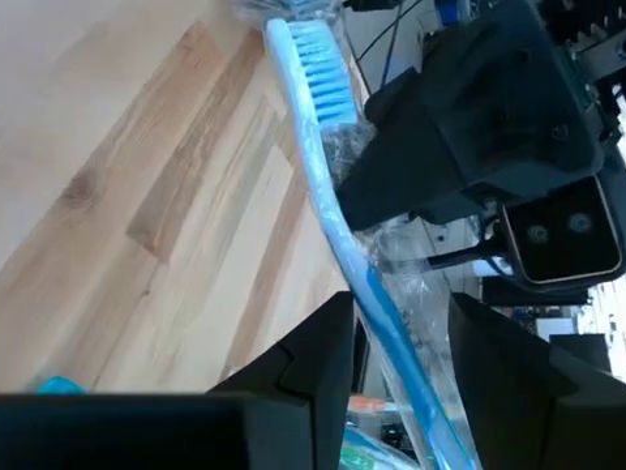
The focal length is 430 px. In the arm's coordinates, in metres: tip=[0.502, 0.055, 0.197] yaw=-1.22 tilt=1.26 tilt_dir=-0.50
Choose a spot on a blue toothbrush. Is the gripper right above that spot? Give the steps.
Blue toothbrush: pixel (325, 184)
Going straight down, the gripper lands at: (397, 308)
Gap right in the picture ≈ -0.021 m
Gap up in the picture ≈ 0.028 m
Picture right, in the arm's axes = (cos(yaw), sin(yaw)) = (cos(-1.22), sin(-1.22)) = (0.344, -0.939)
Picture up, in the arm's axes = (-sin(yaw), cos(yaw)) = (0.939, 0.344)
Move = gap right · picture right + gap up · picture up = -0.021 · (0.344, -0.939) + 0.028 · (0.939, 0.344) = (0.019, 0.029) m
Target = tip + move = (0.502, 0.055) + (0.019, 0.029) = (0.521, 0.084) m
Length of the move = √(0.019² + 0.029²) = 0.035 m
Lined up (within 0.02 m)? 0.035 ≥ 0.02, so no
